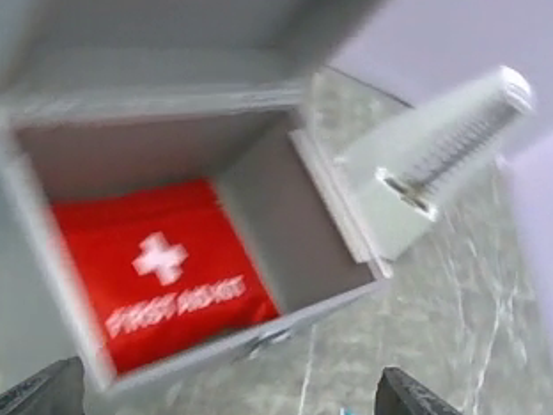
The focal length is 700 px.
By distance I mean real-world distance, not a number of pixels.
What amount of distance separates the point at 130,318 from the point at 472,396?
410 mm

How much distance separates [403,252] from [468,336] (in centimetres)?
11.8

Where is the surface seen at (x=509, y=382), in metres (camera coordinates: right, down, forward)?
(0.258, 0.194, 0.757)

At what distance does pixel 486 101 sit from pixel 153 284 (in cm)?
32.9

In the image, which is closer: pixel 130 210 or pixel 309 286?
pixel 130 210

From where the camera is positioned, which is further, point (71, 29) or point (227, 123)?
point (227, 123)

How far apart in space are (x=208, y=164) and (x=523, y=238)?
54.3cm

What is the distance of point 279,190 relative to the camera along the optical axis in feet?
1.826

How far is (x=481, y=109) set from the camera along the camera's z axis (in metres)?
0.616

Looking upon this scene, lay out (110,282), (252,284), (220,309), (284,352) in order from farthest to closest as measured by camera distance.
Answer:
(284,352)
(252,284)
(220,309)
(110,282)

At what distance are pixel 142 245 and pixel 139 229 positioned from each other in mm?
15

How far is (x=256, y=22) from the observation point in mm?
498

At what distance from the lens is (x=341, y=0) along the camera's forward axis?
0.501 meters

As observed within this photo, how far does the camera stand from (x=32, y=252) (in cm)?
35.2

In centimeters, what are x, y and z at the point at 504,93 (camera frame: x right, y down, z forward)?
(19.2, -9.5, 60.7)

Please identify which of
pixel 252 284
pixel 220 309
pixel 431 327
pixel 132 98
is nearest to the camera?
pixel 132 98

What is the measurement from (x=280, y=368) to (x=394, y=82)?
45.6cm

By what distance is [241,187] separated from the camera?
1.914 ft

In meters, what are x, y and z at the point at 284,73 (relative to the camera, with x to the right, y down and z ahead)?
(0.006, -0.099, 0.540)

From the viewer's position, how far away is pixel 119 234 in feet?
1.600

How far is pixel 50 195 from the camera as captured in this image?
464mm

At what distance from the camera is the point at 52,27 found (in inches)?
15.24

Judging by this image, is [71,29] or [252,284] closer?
[71,29]
